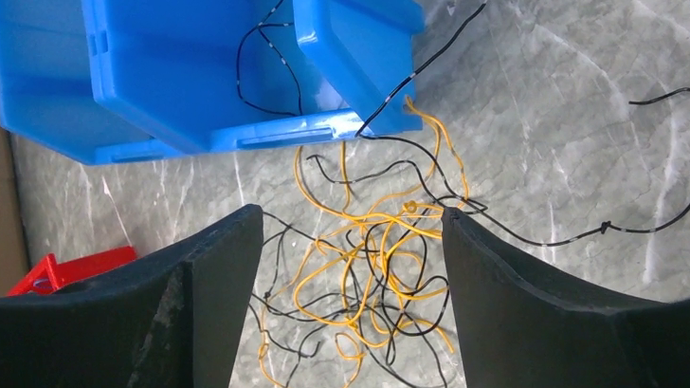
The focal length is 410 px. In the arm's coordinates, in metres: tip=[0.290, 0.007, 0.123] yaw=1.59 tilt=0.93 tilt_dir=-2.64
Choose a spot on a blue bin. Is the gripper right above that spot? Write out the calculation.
Blue bin: pixel (123, 15)
Spot straight below the gripper: (459, 182)
Error right in the image ≈ -0.156 m
Error up in the image ≈ 0.095 m
Image right, in the arm's axes = (cos(yaw), sin(yaw)) = (cos(1.59), sin(1.59)) = (-0.019, 1.000)
Image up, in the arm's axes = (-sin(yaw), cos(yaw)) = (-1.000, -0.019)
Move = error right * image right + error up * image up = -0.156 * (-0.019, 1.000) + 0.095 * (-1.000, -0.019) = (-0.092, -0.158) m
Target = tip + move = (0.290, 0.007) + (-0.092, -0.158) = (0.198, -0.151) m
Length of the move = sqrt((-0.092)^2 + (-0.158)^2) = 0.183 m
Lined up (within 0.02 m)? 0.183 >= 0.02, so no
